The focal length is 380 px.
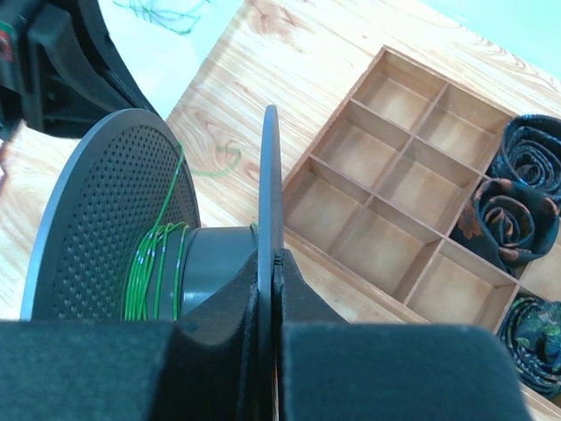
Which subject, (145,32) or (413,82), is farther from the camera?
(145,32)

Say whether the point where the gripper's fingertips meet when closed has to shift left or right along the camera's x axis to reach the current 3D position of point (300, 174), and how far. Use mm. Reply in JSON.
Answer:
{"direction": "right", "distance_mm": 25}

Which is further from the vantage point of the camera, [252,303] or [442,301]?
[442,301]

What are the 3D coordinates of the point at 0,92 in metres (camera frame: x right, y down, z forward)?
(-0.155, -0.065, 0.209)

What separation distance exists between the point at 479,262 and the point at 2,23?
41.4cm

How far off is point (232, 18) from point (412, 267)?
413 mm

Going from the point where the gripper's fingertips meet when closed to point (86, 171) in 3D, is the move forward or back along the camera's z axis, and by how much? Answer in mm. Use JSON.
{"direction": "back", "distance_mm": 20}

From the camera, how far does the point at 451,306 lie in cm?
40.5

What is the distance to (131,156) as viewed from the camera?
16.1cm

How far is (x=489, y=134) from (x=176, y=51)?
1.358 ft

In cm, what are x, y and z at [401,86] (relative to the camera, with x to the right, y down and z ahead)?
(15.8, -16.1, 48.3)

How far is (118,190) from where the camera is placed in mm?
150

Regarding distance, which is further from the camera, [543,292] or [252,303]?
[543,292]

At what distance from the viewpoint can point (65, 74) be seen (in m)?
0.195

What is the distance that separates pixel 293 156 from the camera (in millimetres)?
468

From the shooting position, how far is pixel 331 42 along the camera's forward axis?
51.2 cm

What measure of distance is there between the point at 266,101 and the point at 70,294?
1.350 ft

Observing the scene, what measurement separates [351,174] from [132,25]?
0.368 m

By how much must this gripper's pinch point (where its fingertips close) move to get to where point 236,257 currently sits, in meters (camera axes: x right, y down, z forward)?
(-0.016, 0.002, 0.013)

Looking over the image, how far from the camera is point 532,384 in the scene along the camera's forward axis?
34.7cm

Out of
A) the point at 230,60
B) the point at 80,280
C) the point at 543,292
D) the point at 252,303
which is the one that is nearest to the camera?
the point at 252,303

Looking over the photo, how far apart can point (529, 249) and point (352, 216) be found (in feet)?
0.599

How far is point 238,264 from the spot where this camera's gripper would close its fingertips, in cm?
1.9

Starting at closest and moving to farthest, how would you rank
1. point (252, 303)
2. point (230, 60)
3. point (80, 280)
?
point (252, 303)
point (80, 280)
point (230, 60)

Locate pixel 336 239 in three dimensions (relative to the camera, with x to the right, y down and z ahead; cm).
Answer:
(6.4, 3.3, 43.3)

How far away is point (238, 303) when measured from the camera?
3.54 inches

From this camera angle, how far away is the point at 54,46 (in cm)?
18.1
